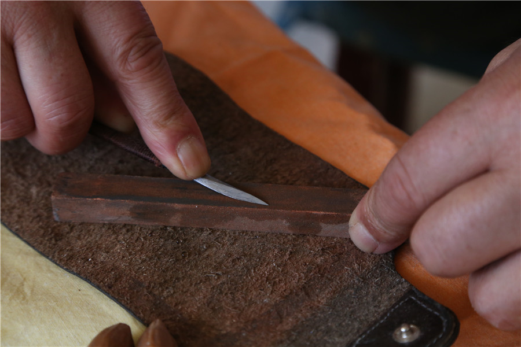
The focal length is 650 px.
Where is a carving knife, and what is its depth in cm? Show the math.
Pixel: (147, 155)
Opposite edges: (91, 126), (267, 204)
Size in the image = √((267 - 91)² + (204 - 126)²) = 193 px
Actual size ≈ 5.8 cm
Distance = focal length × actual size / size in the image = 650 × 5.8 / 193 = 19.5 cm
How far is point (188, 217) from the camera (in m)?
0.18
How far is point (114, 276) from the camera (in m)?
0.17
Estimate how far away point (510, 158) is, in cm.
13.6
